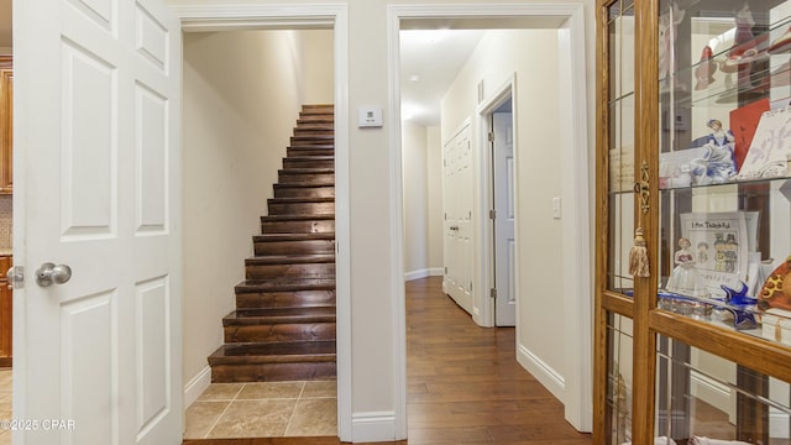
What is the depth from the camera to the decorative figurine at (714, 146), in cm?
111.8
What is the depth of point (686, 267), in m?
1.202
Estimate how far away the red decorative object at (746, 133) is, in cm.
104.8
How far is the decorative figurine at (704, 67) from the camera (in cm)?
117.1
